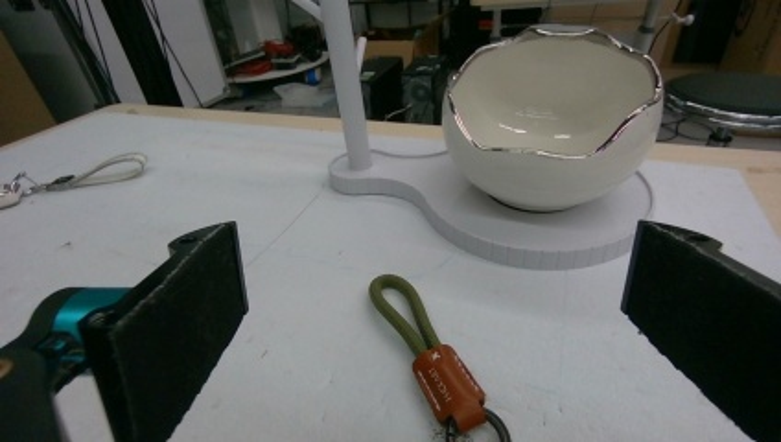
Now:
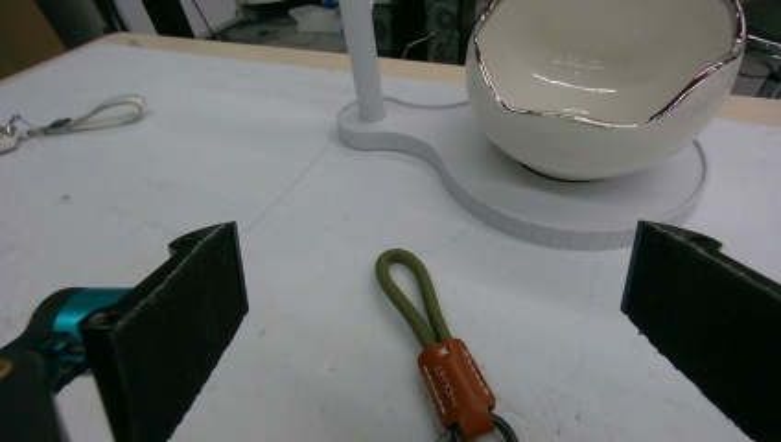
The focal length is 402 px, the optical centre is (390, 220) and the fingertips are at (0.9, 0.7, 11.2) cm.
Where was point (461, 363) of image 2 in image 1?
[452, 366]
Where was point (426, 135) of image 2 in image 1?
[410, 179]
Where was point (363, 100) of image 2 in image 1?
[352, 150]
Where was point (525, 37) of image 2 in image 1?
[491, 94]
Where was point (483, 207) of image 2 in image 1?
[464, 235]
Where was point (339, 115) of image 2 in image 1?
[330, 165]
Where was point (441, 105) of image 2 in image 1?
[422, 155]
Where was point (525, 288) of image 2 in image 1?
[506, 303]
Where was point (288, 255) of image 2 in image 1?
[286, 285]
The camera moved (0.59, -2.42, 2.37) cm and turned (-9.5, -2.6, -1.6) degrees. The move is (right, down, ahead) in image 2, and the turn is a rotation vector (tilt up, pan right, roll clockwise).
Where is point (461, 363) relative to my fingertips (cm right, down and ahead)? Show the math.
Match in image 1: (452, 366)
Lens distortion: small
Corrected for the turn = (452, 366) rotated by (9.5, 2.6, 1.6) degrees = (465, 297)
Shift in y = 297 − 363 = -66 px
Pixels from centre = 297 − 220 = 77 px
Depth = (focal length × move down − pixels from centre × move ahead) / shift = (402 × (-2.42) − 77 × 2.37) / (-66) = (-972.84 − 182.49) / (-66) = -1155.33 / (-66) = 17.5 cm
Right of the camera = (x − centre x) × depth / focal length = (461 − 390) × 17.5 / 402 = 3.1 cm
Down from the camera = (y − centre y) × depth / focal length = (363 − 220) × 17.5 / 402 = 6.2 cm
Offset = (right, down, depth) − fingertips = (3.1, 6.2, 17.5) − (0.9, 0.7, 11.2) = (2.2, 5.5, 6.3) cm
Between the fingers? no
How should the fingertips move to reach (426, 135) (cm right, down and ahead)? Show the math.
Match in image 1: (410, 179)
Lens distortion: small
Corrected for the turn = (410, 179) rotated by (9.5, 2.6, 1.6) degrees = (431, 110)
Shift in y = 110 − 135 = -25 px
Pixels from centre = 110 − 220 = -110 px
Depth = (focal length × move down − pixels from centre × move ahead) / shift = (402 × (-2.42) − (-110) × 2.37) / (-25) = (-972.84 − (-260.7)) / (-25) = -712.14 / (-25) = 28.5 cm
Right of the camera = (x − centre x) × depth / focal length = (426 − 390) × 28.5 / 402 = 2.6 cm
Down from the camera = (y − centre y) × depth / focal length = (135 − 220) × 28.5 / 402 = -6.0 cm
Offset = (right, down, depth) − fingertips = (2.6, -6.0, 28.5) − (0.9, 0.7, 11.2) = (1.7, -6.7, 17.3) cm
Between the fingers? no
